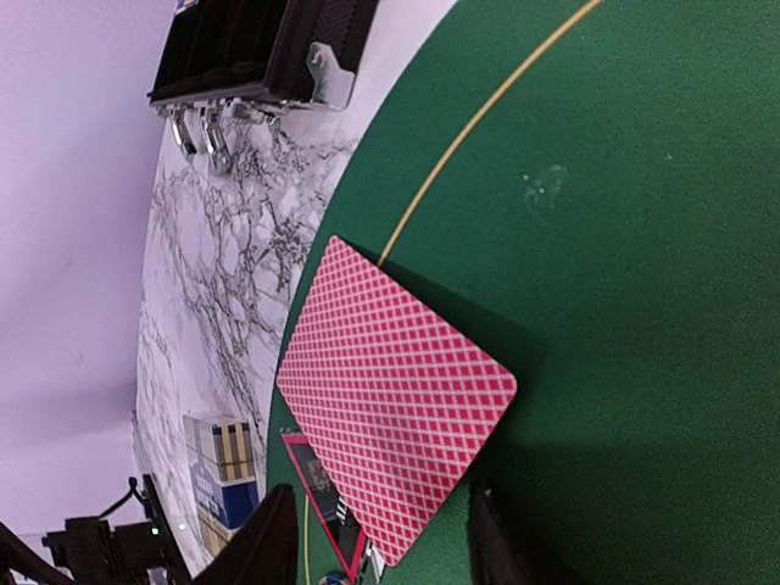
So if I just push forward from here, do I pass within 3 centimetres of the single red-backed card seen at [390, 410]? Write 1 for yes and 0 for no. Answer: 1
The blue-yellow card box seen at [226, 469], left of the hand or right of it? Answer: Hmm, left.
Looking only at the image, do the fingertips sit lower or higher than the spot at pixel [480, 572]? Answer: The fingertips are higher in the image.
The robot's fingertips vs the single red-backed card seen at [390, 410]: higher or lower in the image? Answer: The robot's fingertips are lower in the image.
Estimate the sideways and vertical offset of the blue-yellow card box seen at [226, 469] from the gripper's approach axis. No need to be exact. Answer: Move 8 centimetres left and 8 centimetres down.
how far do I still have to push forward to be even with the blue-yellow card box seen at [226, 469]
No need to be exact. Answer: Approx. 7 centimetres.
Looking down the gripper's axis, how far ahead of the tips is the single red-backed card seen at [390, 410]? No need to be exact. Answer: Around 2 centimetres forward.
